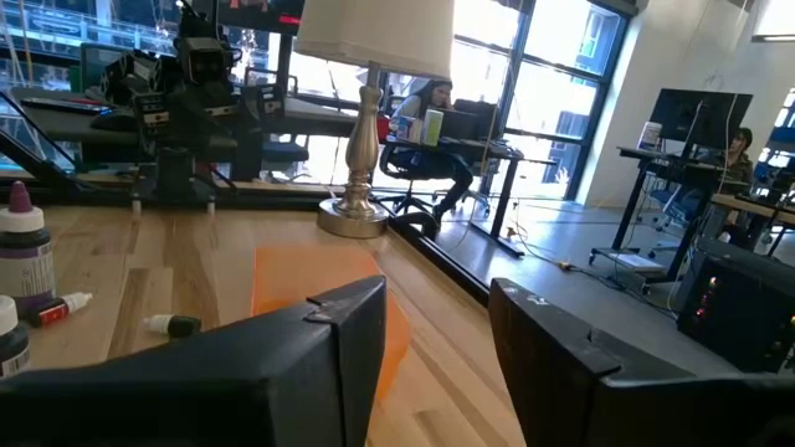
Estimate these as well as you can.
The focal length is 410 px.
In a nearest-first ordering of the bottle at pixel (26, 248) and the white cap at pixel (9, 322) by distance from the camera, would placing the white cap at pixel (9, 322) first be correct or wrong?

Correct

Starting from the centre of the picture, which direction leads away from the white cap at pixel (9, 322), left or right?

Right

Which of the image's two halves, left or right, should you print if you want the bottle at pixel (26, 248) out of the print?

Right

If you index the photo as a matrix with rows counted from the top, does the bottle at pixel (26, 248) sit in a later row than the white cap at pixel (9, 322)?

No

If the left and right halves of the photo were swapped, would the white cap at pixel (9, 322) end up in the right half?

Yes

